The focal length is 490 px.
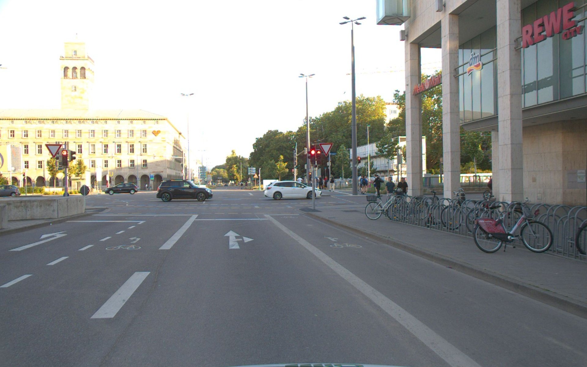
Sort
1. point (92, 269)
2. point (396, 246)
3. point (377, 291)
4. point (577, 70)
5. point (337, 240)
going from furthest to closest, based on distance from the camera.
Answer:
point (577, 70) → point (337, 240) → point (396, 246) → point (92, 269) → point (377, 291)

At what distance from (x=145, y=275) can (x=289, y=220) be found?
13.2m

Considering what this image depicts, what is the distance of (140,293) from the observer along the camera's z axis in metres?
6.96

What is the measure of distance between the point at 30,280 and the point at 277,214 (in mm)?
18169

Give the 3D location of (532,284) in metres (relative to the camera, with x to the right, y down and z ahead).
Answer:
(3.33, 1.41, 7.01)

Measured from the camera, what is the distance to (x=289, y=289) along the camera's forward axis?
7238 millimetres

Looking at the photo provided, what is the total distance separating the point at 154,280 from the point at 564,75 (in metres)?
19.6

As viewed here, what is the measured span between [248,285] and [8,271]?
446 cm

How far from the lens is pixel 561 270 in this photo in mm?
8219

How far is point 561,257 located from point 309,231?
8280 millimetres

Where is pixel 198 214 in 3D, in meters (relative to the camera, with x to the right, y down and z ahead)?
(-5.11, 1.65, 25.33)

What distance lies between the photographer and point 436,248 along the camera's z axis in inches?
429

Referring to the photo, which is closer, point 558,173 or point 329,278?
point 329,278

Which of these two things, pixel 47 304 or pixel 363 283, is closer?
pixel 47 304

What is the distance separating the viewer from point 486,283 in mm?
7699

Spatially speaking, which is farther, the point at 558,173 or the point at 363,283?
the point at 558,173

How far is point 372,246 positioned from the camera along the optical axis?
12.3 meters

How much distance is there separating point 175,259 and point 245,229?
6.99 metres

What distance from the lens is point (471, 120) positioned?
28.7m

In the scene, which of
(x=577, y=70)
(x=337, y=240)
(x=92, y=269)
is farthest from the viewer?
(x=577, y=70)

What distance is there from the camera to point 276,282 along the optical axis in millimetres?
7697

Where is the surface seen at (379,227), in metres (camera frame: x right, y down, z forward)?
(2.65, 1.47, 16.16)

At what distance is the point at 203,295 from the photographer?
22.4 ft
